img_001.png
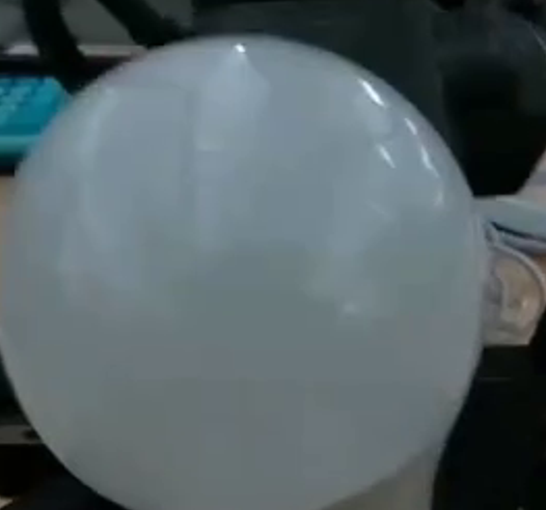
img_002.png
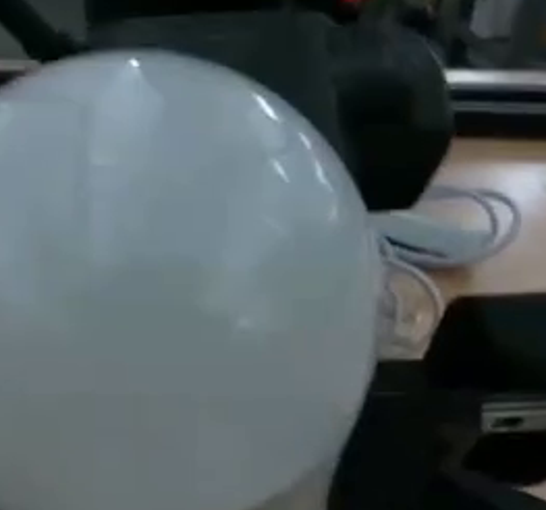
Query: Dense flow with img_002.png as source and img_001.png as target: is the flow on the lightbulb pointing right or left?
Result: right
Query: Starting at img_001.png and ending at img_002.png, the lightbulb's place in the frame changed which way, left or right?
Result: left
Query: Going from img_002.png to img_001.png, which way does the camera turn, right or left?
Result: left
